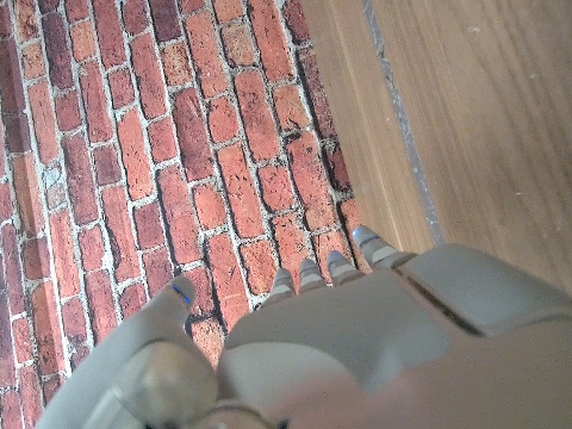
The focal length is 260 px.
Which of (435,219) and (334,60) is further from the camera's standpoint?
(334,60)

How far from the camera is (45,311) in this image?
523mm

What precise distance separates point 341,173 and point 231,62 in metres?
0.314

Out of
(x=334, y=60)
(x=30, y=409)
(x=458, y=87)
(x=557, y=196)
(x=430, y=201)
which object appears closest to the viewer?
(x=557, y=196)

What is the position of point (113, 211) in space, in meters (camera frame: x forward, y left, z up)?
(0.536, 0.372, 0.006)

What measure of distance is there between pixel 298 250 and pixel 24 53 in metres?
0.793

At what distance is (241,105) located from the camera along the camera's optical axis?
0.546 metres

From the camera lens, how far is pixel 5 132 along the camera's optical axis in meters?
0.574

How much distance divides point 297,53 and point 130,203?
17.79 inches

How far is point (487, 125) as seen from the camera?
0.529ft

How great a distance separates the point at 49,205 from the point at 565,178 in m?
0.779

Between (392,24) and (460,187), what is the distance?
136 mm

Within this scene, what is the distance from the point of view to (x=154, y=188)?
0.536m

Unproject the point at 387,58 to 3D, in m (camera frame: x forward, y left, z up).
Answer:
(0.256, -0.091, 0.130)

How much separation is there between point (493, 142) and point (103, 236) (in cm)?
63.4

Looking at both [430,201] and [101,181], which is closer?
[430,201]

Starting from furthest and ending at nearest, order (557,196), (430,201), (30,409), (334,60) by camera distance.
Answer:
1. (30,409)
2. (334,60)
3. (430,201)
4. (557,196)

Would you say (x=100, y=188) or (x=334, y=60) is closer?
(x=334, y=60)

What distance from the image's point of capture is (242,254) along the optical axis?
0.515 m

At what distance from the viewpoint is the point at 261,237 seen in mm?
518

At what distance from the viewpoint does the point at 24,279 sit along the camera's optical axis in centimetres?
52.7

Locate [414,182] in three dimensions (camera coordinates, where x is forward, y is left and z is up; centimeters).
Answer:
(26.7, -12.0, 2.7)

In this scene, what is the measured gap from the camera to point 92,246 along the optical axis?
1.740ft
